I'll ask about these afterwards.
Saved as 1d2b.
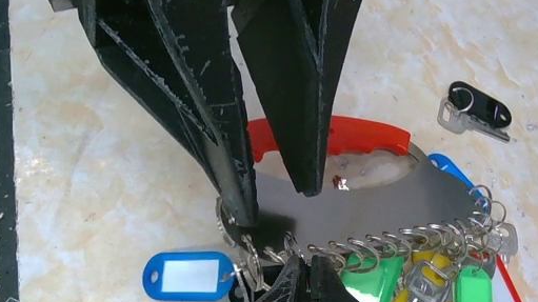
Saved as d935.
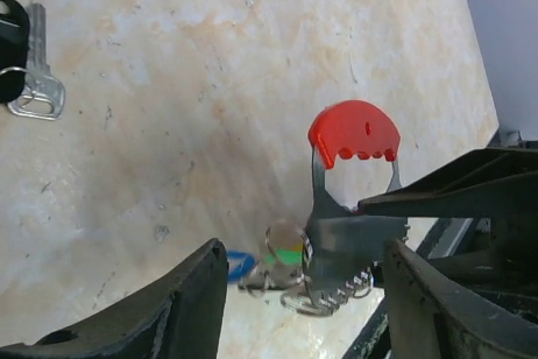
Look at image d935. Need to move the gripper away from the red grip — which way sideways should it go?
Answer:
left
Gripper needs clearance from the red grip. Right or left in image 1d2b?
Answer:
left
